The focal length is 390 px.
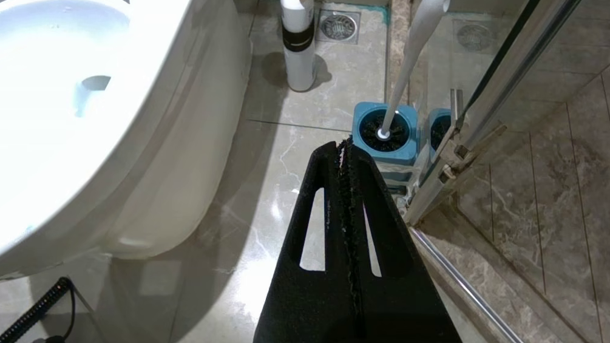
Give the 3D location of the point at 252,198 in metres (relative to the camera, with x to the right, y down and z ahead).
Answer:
(-0.101, 0.050, 0.747)

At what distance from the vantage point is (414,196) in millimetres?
595

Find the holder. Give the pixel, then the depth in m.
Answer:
(384, 132), 0.609 m

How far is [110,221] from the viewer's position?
1.518 feet

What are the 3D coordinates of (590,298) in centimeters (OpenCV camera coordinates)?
(46.0, 20.5, 62.1)

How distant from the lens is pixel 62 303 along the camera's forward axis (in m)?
0.66

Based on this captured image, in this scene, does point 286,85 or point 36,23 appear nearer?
point 36,23

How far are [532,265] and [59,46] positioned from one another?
0.83m

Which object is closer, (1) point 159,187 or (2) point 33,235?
(2) point 33,235

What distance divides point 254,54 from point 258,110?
0.16 metres

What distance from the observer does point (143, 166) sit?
450 mm

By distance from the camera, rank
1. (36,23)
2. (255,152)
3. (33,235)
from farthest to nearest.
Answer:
1. (255,152)
2. (36,23)
3. (33,235)

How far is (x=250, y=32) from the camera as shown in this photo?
3.056 feet

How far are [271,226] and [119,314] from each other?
0.30 metres

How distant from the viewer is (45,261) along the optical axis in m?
0.38

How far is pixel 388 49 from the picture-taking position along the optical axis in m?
0.88

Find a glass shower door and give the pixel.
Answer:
[518,58]

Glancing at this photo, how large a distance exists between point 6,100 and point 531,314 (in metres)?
0.84

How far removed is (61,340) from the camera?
54.5 cm
